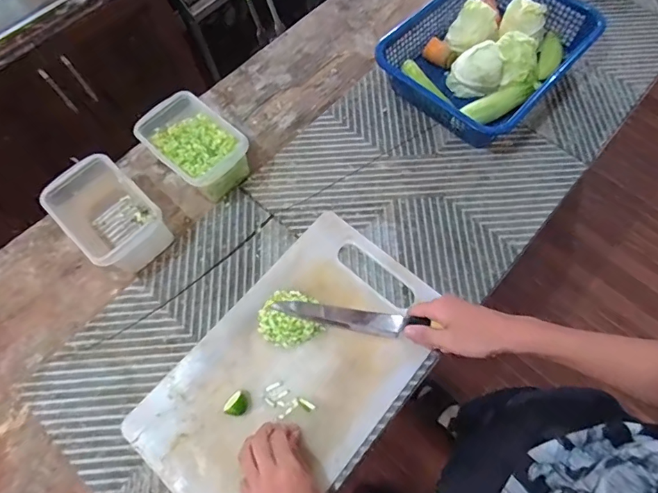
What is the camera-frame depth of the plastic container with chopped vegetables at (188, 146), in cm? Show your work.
Edges: (154, 106), (243, 181)
Actual span parallel to the image plane ~ 17.9 cm
Span in pixels = sqrt((243 - 154)**2 + (181 - 106)**2) = 116 px
Focal length ~ 450 px
Distance = focal length * actual span / span in pixels = 450 * 17.9 / 116 = 69.4 cm
